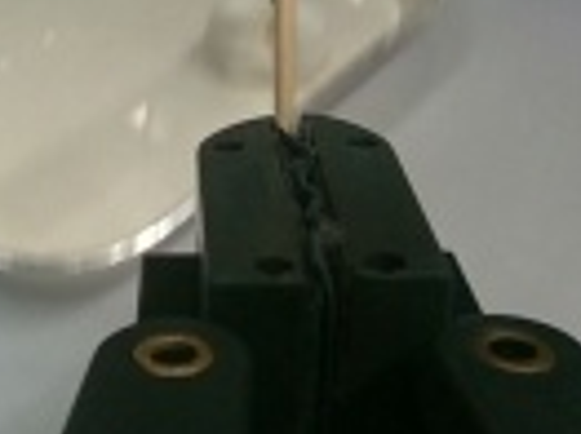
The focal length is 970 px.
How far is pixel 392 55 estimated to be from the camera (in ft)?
0.805

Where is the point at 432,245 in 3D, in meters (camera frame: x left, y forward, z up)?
(-0.012, 0.083, -0.002)

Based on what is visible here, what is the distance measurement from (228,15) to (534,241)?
0.286 feet

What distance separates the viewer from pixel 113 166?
0.692 feet

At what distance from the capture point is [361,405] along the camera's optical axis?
0.080 meters

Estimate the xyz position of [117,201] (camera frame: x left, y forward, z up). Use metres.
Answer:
(0.038, 0.205, 0.003)

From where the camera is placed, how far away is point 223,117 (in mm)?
225

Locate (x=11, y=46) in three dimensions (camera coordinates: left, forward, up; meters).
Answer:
(0.070, 0.231, 0.042)

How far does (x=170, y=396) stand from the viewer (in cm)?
6.8

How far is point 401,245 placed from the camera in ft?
0.273

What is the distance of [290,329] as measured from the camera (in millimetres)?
79

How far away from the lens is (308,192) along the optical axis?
0.094m

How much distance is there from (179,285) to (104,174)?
12.5 centimetres

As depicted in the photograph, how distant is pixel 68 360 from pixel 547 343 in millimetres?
123

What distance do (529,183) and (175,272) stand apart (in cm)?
14.9

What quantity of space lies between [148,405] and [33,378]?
0.119 meters

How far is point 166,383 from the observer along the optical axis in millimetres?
70
